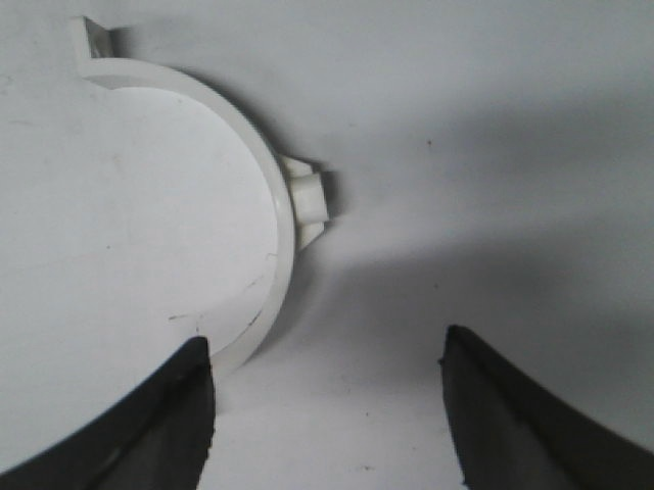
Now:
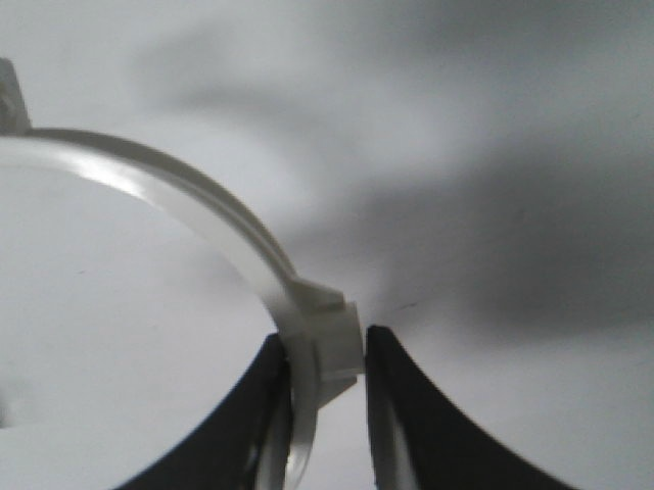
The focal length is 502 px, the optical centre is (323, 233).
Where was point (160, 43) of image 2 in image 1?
out of view
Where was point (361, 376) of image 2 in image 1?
on the gripper
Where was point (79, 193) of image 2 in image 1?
out of view
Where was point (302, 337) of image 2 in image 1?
moved
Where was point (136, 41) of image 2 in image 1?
out of view
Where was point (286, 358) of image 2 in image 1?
on the gripper
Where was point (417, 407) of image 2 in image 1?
on the gripper
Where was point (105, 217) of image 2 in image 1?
out of view
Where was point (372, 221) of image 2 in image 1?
out of view
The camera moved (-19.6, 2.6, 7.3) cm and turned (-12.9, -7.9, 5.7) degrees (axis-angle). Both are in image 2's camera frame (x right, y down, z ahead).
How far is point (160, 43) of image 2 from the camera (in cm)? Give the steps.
Match in image 1: out of view, so can't triangulate
Estimated depth ≈ 16.0 cm
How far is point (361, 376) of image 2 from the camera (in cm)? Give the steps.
Match in image 1: it moves with the camera, so can't triangulate
Estimated depth ≈ 9.1 cm
